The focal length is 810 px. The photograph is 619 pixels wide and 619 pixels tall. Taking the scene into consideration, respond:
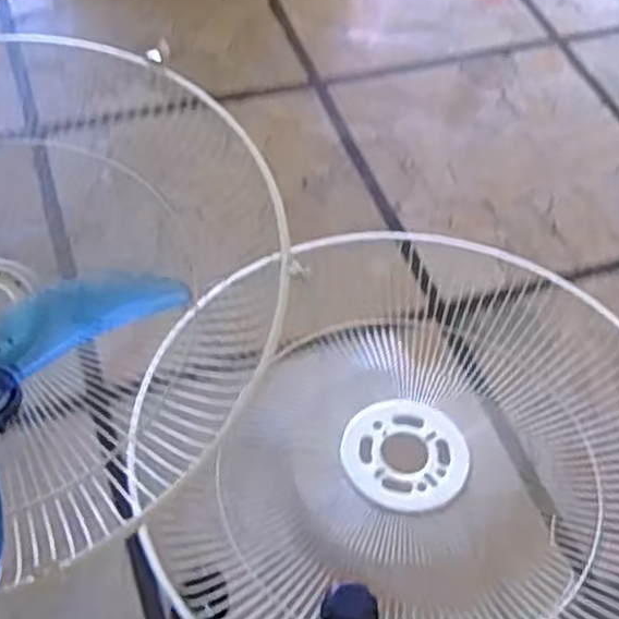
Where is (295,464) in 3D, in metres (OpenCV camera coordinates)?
(-0.013, 0.146, 0.772)

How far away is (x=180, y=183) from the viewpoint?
1.83 m

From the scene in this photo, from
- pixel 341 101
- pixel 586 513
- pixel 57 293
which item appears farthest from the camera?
pixel 341 101

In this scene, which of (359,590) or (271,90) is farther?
(271,90)

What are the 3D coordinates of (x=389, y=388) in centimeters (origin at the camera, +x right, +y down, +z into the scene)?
(7.9, 7.8, 81.5)

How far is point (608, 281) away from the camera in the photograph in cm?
179.3

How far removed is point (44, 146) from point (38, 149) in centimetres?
1.5

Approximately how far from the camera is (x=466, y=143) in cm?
191.6

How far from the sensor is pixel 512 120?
204.0 cm

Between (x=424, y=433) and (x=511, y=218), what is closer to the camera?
(x=424, y=433)

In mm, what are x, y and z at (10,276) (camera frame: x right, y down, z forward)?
(-260, -29, 690)

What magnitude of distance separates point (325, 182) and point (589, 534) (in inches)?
50.27

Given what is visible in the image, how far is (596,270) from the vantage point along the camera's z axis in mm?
1817

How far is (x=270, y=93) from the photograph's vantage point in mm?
2074

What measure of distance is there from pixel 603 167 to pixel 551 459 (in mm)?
1275

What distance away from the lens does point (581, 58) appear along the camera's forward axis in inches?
85.41

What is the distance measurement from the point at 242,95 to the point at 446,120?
0.52m

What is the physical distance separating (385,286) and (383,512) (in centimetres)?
86.0

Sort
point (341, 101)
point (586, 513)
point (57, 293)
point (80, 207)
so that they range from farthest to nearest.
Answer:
1. point (341, 101)
2. point (80, 207)
3. point (586, 513)
4. point (57, 293)

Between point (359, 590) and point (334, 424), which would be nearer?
point (359, 590)

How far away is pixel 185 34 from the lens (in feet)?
7.04

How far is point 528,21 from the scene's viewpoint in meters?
2.19

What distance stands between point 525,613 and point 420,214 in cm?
129.7
